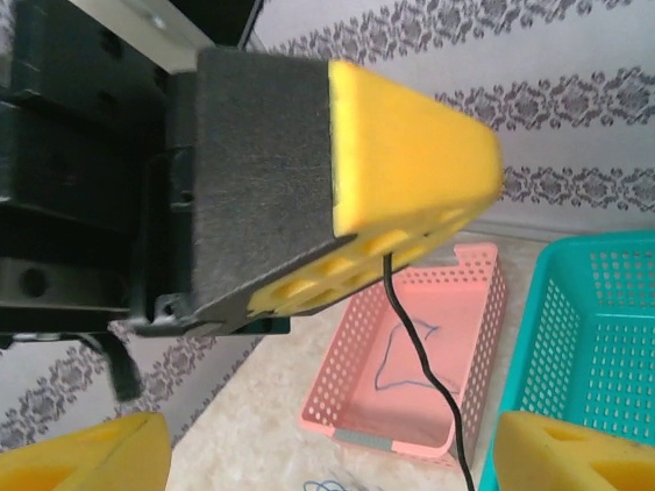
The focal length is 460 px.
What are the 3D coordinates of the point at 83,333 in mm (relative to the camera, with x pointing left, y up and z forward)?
(57, -21, 106)

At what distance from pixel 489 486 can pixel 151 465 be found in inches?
15.06

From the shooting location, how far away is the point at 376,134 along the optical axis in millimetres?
87

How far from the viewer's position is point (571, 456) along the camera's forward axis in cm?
6.9

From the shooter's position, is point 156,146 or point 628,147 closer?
point 156,146

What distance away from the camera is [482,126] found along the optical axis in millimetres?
97

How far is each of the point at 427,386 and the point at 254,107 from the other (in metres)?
0.572

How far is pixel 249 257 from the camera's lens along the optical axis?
9.0 cm

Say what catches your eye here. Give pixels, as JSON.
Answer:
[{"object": "black cable", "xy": [427, 369]}]

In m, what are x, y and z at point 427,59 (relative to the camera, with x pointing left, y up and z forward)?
(-0.135, 0.250, 0.622)

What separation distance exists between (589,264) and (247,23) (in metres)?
0.499

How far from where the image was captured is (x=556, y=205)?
2.190 ft

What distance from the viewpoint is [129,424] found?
0.271 ft

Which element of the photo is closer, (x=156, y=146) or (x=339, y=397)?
(x=156, y=146)

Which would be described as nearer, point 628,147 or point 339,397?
point 628,147

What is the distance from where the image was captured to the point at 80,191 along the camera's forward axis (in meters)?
0.094

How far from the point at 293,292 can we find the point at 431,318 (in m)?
0.611

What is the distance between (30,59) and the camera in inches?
3.44
